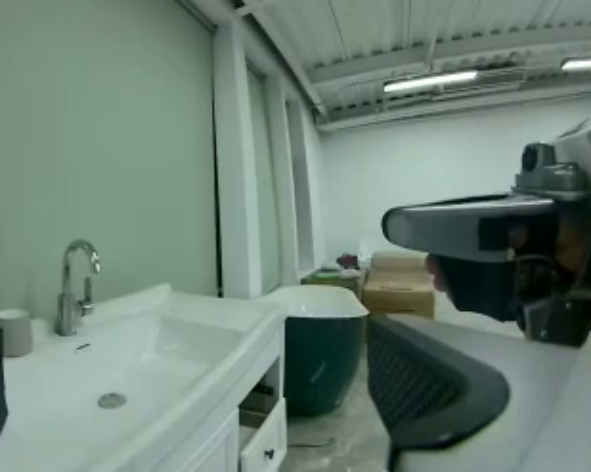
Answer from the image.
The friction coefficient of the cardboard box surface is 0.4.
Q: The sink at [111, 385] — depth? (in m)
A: approximately 0.63 metres
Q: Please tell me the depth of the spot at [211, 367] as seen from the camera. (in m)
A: approximately 0.56 metres
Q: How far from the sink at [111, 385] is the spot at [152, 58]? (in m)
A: approximately 1.45 metres
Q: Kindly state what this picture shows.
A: The picture shows a white vanity sink and a dark green freestanding bathtub in a white-walled room, with part of a mechanical device in the right foreground.
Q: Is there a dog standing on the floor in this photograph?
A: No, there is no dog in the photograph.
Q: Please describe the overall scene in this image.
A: The image shows an indoor space with white walls, a ribbed ceiling and bright ceiling lights. A white sink with a chrome faucet is set on a white cabinet at the left, with a dark green bathtub and cardboard boxes beyond it. Grey and black parts of a gripper or similar device occupy the right side.
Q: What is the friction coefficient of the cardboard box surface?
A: It is 0.4.
